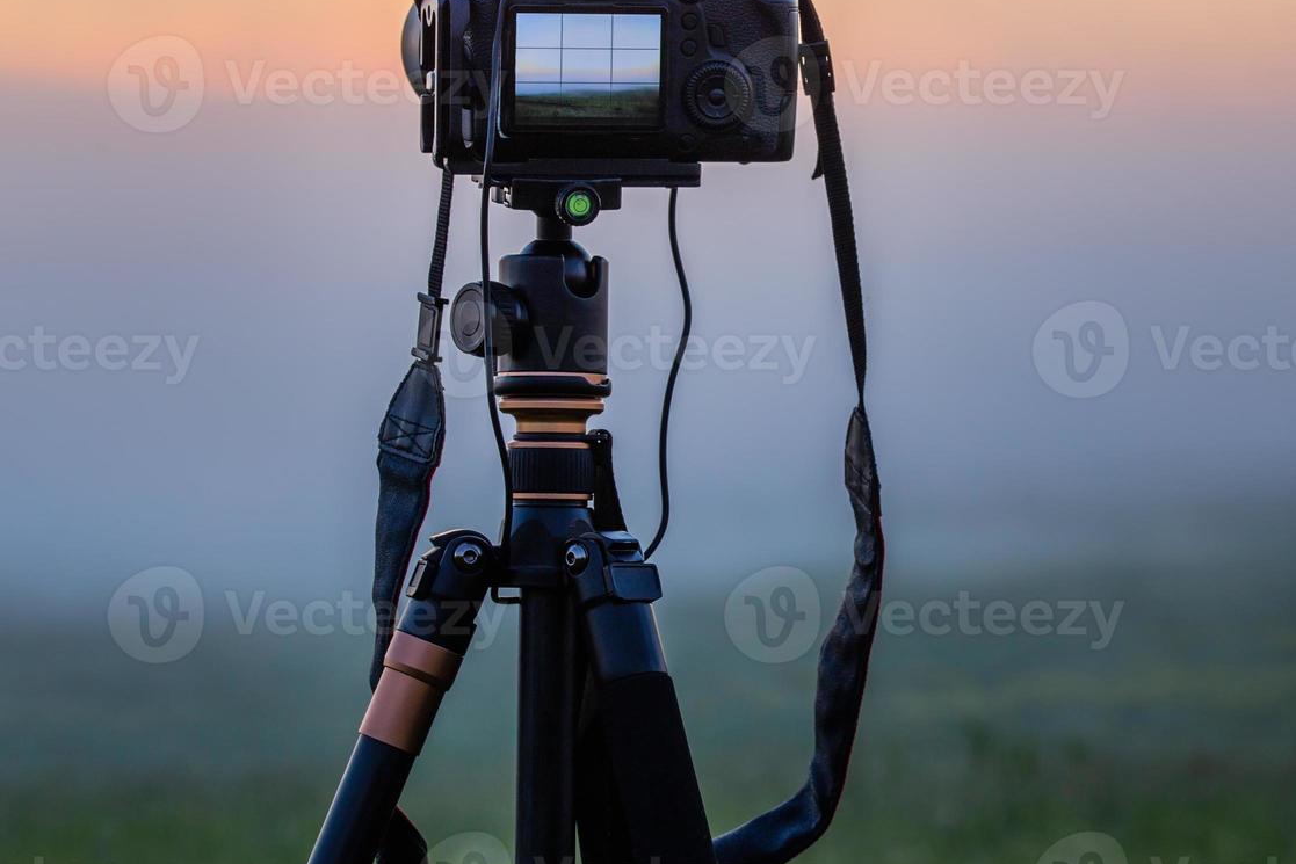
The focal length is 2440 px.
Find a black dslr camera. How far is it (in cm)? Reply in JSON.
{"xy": [602, 55], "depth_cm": 94.2}
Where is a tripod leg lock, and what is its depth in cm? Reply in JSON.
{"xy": [431, 638], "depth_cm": 92.6}
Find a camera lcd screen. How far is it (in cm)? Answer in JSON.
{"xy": [587, 69], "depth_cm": 94.0}
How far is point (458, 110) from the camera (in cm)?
95.1
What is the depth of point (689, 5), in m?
0.962
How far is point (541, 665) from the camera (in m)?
0.939
